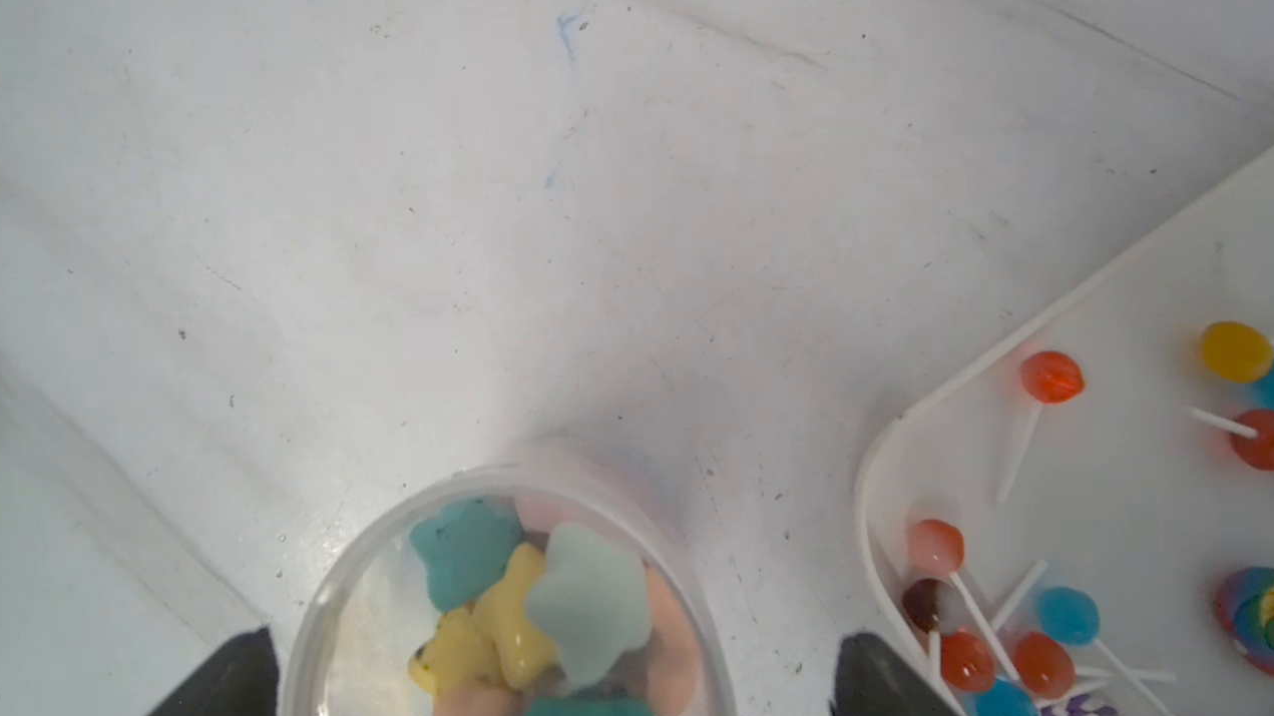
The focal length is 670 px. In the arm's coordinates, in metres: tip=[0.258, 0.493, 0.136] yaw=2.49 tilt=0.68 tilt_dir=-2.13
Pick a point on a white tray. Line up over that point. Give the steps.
White tray: pixel (1132, 439)
Going straight down, the gripper lands at: (584, 545)
Error right in the picture ≈ 0.159 m
Error up in the picture ≈ 0.032 m
Picture right, in the arm's axes = (cos(yaw), sin(yaw)) = (cos(2.49), sin(2.49)) = (-0.795, 0.606)
Picture up, in the arm's axes = (-sin(yaw), cos(yaw)) = (-0.606, -0.795)
Move = error right · picture right + error up · picture up = 0.159 · (-0.795, 0.606) + 0.032 · (-0.606, -0.795) = (-0.146, 0.071) m
Target = tip + move = (0.258, 0.493) + (-0.146, 0.071) = (0.112, 0.564) m
Distance to move = √((-0.146)² + 0.071²) = 0.162 m
Lined up to begin with (within 0.02 m)? 0.162 ≥ 0.02, so no
